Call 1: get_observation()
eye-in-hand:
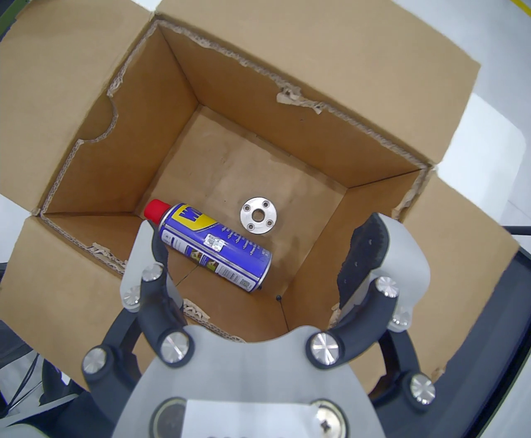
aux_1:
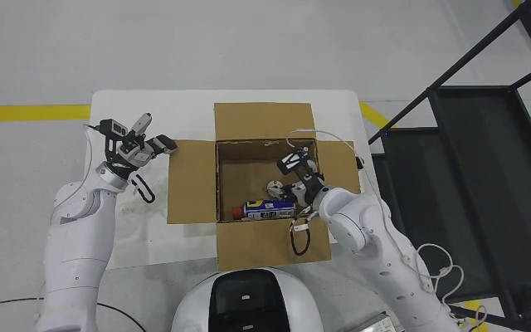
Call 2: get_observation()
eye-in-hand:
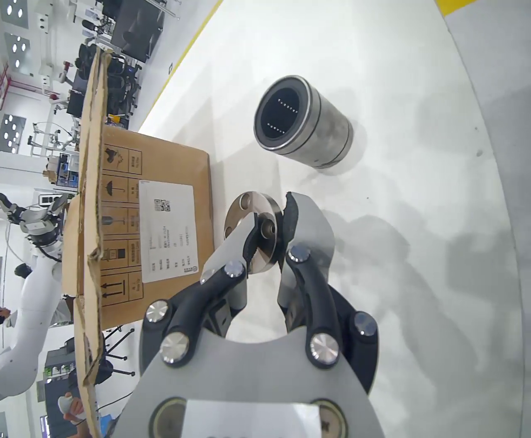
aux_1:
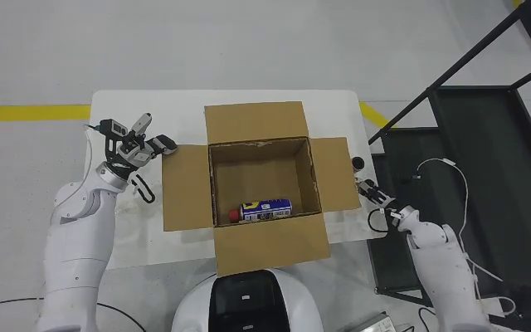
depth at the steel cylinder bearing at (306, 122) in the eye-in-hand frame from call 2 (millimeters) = 123
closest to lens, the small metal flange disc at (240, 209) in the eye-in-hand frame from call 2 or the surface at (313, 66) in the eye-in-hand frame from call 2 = small metal flange disc at (240, 209) in the eye-in-hand frame from call 2
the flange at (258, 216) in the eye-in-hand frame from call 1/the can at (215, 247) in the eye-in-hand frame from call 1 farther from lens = flange
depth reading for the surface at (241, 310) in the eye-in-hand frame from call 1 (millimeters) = 233
